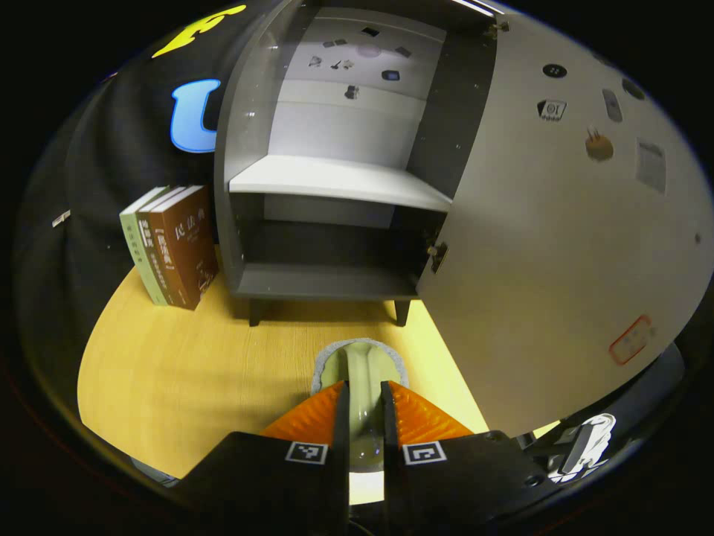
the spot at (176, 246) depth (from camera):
367 millimetres
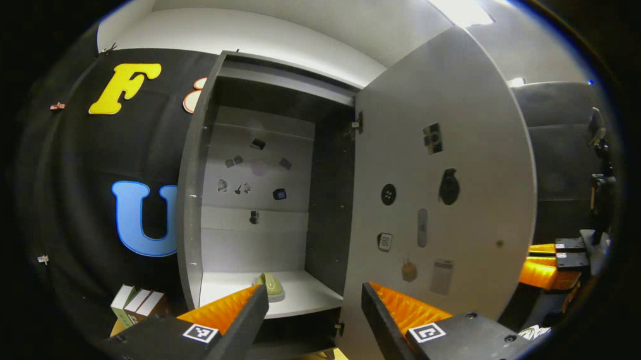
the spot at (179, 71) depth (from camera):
636 millimetres
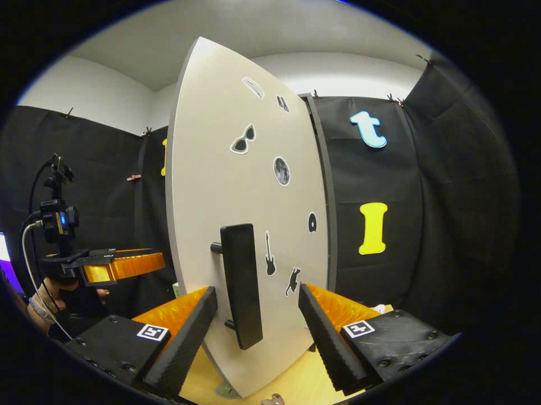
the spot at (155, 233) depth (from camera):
935 millimetres
